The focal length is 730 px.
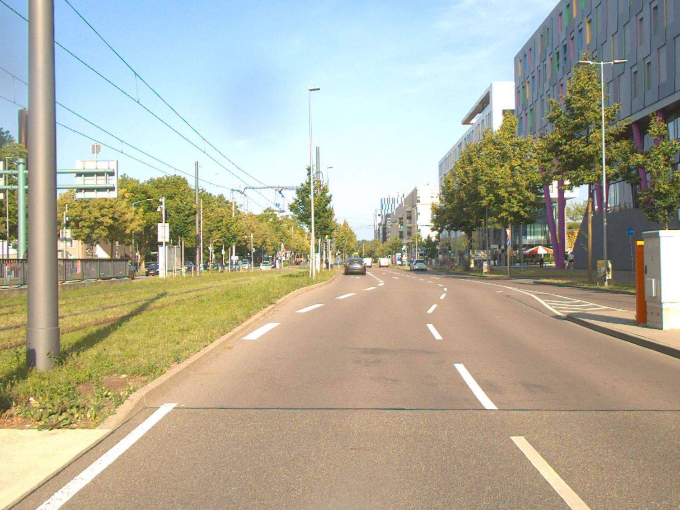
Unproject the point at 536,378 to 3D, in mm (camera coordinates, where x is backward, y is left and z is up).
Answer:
(-8887, -2423, -1446)

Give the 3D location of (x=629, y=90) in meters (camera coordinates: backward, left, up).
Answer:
(-59.07, -23.89, 12.99)

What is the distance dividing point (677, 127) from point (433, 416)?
53985 mm

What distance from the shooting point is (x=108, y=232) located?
7780 cm

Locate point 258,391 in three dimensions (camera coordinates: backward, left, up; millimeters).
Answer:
(-8168, 904, -1443)

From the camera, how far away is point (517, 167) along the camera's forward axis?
56.7 metres

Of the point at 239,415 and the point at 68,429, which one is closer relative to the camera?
the point at 68,429

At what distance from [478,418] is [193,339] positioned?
606cm

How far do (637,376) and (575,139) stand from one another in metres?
31.8

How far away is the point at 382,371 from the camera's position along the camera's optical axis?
9.46m

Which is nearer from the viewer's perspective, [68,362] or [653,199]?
[68,362]

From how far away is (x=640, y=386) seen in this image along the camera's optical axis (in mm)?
8239

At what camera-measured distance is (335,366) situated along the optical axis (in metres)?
9.86

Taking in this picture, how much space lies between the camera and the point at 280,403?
743cm

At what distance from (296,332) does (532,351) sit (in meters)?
4.81

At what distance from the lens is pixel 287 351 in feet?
37.4

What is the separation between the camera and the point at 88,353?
10.4 m

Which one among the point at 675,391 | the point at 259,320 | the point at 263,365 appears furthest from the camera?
the point at 259,320

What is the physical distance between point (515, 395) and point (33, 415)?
4775 mm

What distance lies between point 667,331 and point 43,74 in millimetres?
10754

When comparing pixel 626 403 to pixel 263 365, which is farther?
pixel 263 365

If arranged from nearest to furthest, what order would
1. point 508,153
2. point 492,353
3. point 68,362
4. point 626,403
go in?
point 626,403
point 68,362
point 492,353
point 508,153

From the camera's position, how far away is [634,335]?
12861 millimetres
